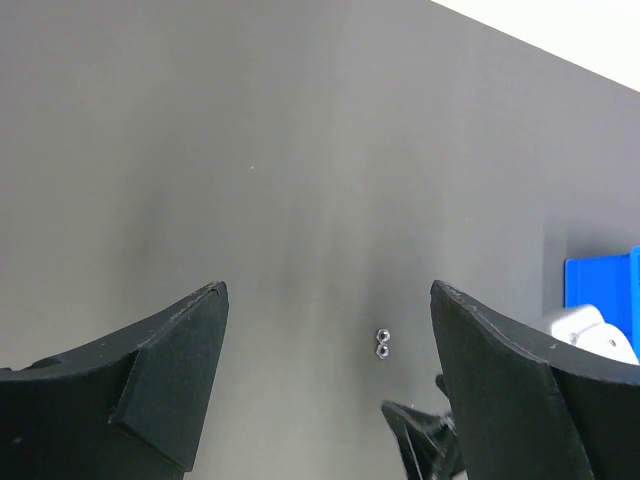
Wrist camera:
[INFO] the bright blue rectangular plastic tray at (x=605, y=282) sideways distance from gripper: Right 312 mm
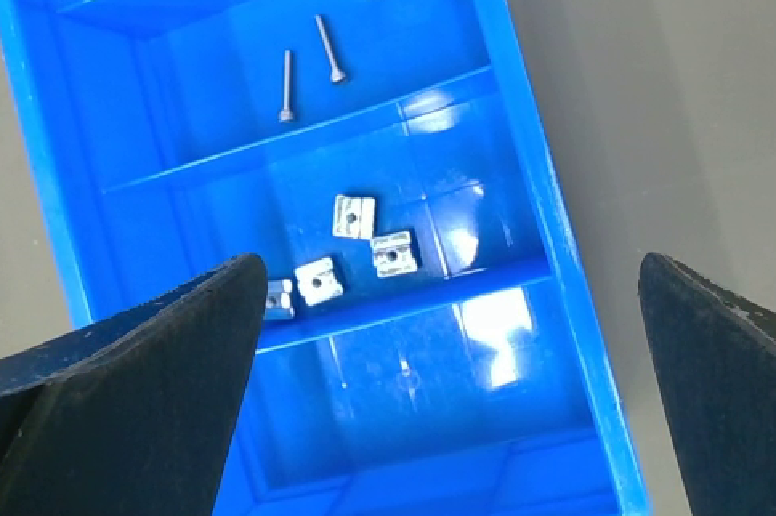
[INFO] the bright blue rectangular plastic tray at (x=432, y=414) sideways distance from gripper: Left 13 mm
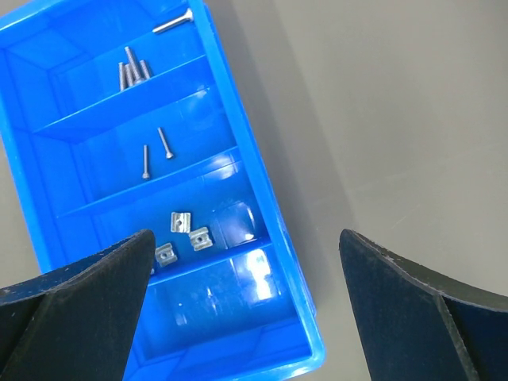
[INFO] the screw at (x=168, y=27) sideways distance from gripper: Left 84 mm
